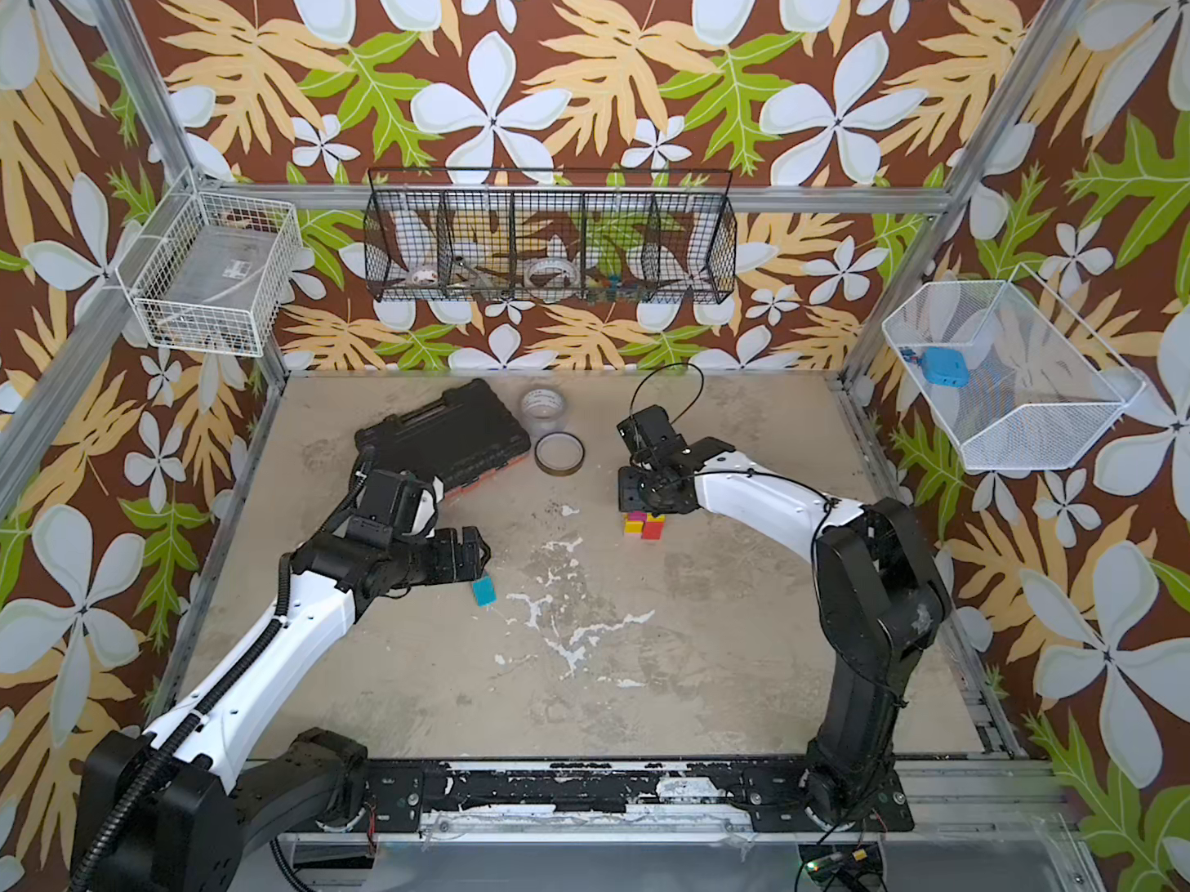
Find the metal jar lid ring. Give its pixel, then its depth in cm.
(554, 448), 110.5 cm
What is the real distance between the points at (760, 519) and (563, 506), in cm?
46.4
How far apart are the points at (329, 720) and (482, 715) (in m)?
0.209
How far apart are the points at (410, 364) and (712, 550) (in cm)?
70.5
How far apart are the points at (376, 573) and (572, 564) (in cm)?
44.8
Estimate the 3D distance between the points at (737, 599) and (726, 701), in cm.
15.6
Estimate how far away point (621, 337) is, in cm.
119.4
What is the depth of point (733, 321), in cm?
117.3
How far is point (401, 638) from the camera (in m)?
0.889
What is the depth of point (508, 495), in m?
1.048
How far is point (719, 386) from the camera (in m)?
1.209
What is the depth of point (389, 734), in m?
0.808
